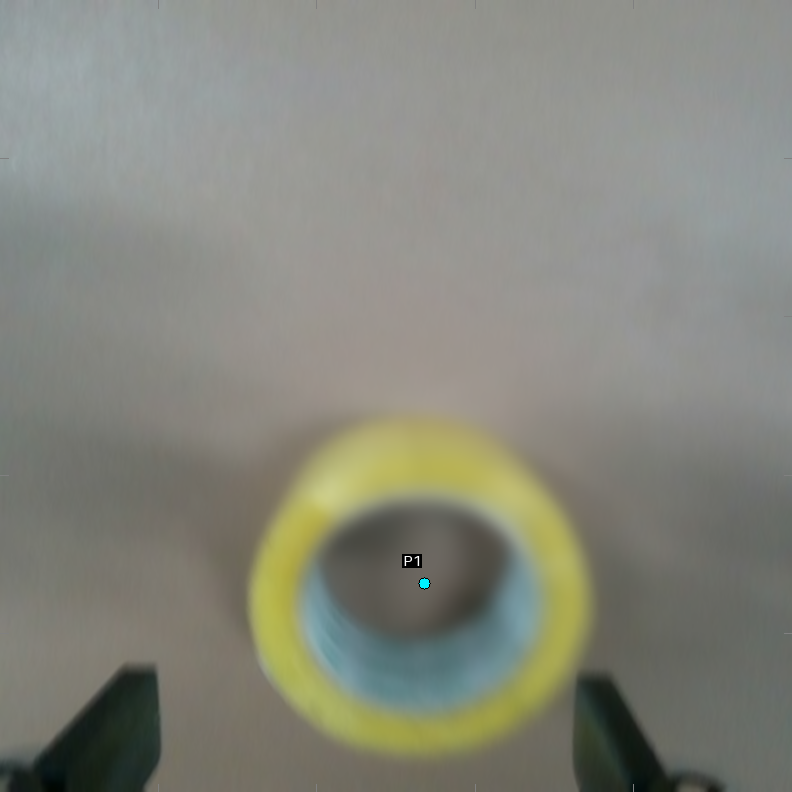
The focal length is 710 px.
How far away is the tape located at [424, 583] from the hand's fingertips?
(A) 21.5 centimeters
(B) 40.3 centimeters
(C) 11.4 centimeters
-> (C) 11.4 centimeters
